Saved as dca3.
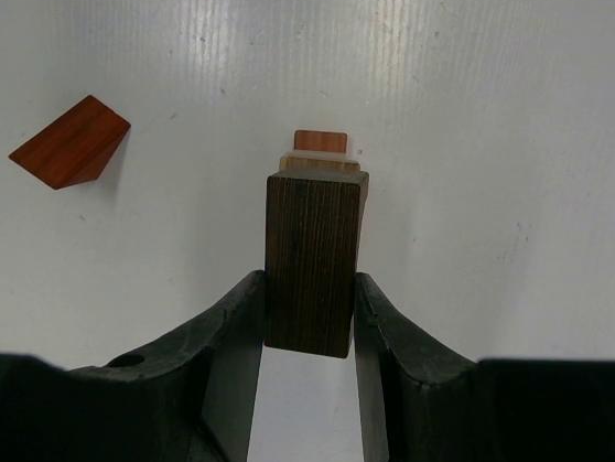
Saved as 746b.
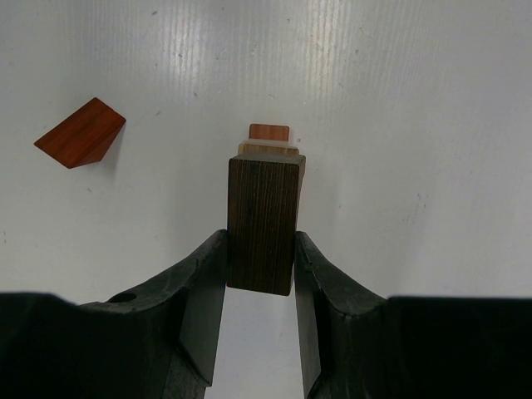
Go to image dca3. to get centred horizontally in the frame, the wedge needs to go right.
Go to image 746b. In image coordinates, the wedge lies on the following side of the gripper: left.
